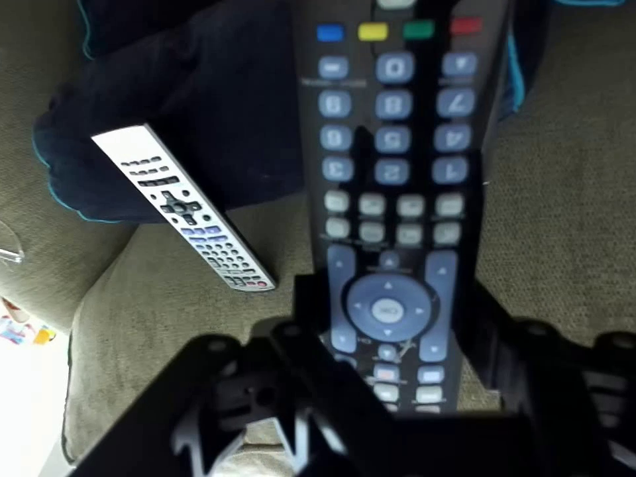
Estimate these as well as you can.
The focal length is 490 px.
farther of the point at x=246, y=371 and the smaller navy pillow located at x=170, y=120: the smaller navy pillow located at x=170, y=120
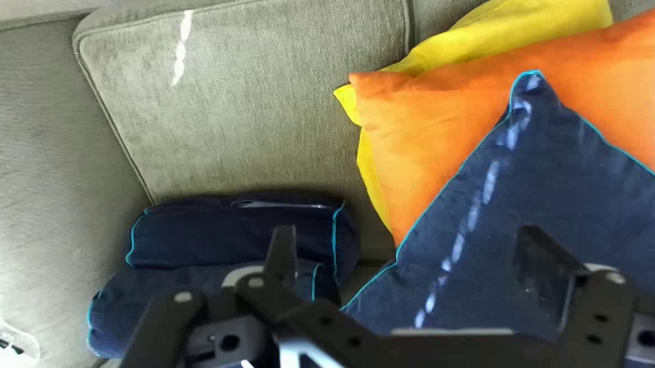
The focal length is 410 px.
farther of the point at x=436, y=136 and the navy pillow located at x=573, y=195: the point at x=436, y=136
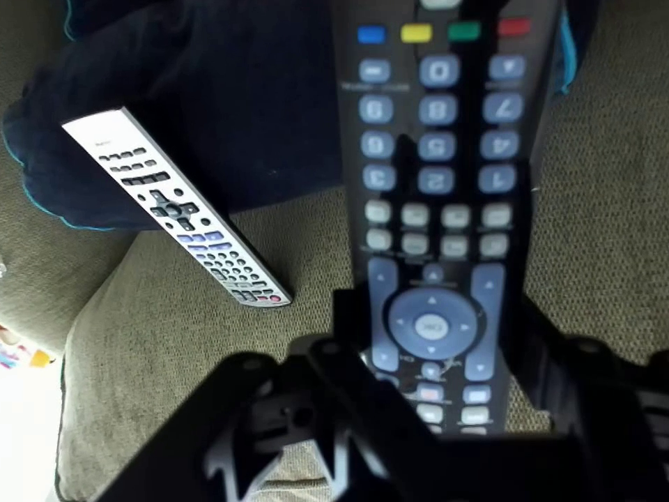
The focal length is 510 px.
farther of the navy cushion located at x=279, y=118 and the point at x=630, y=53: the point at x=630, y=53
